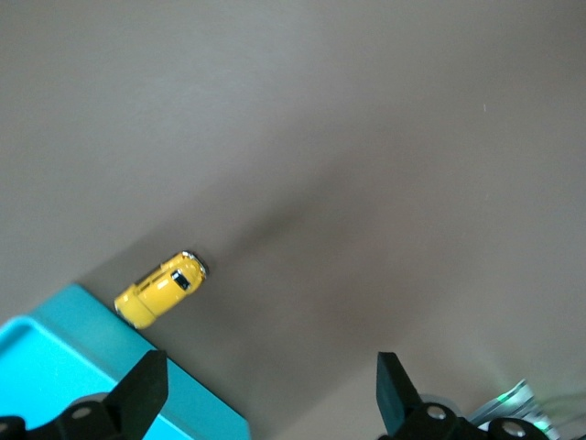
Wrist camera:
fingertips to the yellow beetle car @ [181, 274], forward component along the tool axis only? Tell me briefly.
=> Looks like 0.228 meters.
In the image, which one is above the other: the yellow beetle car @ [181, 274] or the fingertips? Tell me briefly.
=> The yellow beetle car @ [181, 274] appears above the fingertips in the image.
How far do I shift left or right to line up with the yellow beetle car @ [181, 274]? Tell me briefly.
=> I'd say 0.117 meters to the left.
